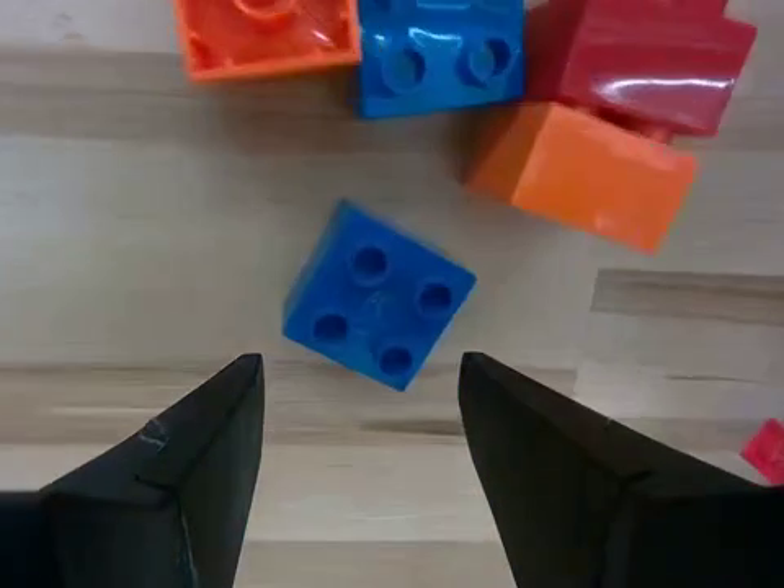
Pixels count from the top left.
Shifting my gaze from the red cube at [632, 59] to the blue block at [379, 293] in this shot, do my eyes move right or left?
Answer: left
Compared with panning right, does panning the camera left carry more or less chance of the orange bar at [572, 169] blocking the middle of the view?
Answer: less
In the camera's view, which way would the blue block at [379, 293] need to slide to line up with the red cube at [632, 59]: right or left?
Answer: right
